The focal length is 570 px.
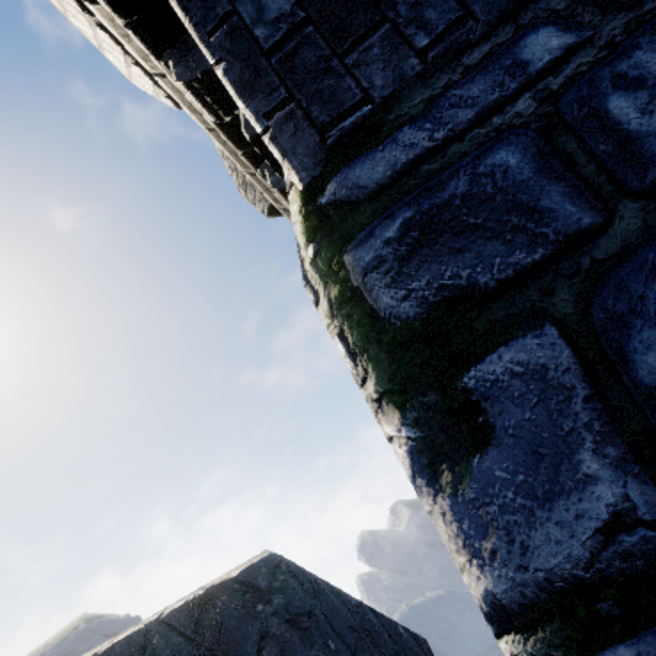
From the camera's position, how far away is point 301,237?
5.74 feet

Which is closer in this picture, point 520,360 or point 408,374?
point 520,360

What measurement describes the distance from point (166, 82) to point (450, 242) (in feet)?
9.02

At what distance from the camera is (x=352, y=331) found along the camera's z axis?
1.55 meters

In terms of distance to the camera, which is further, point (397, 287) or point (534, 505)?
point (397, 287)

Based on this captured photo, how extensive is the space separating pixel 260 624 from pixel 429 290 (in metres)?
1.27

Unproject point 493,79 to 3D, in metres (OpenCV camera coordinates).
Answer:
(0.43, -0.64, 1.59)

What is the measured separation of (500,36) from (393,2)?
13.7 inches

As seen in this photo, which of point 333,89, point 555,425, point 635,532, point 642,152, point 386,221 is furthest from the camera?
point 333,89

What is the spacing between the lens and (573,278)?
4.41 ft

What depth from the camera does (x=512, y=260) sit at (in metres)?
1.41

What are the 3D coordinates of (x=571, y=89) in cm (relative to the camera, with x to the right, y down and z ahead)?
(60, -58, 149)

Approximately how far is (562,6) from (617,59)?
0.23 metres

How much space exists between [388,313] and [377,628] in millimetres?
1530

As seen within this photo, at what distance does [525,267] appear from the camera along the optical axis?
1395 mm

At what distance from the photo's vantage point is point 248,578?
193cm

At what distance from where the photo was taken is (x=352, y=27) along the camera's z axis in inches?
70.8

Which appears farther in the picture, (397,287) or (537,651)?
(397,287)

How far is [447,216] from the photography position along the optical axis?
4.98 ft

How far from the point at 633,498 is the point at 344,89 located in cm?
134

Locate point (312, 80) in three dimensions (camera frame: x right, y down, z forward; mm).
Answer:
(-54, -737, 1809)

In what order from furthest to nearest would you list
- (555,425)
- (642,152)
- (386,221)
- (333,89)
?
(333,89) → (386,221) → (642,152) → (555,425)

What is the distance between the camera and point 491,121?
1554 mm
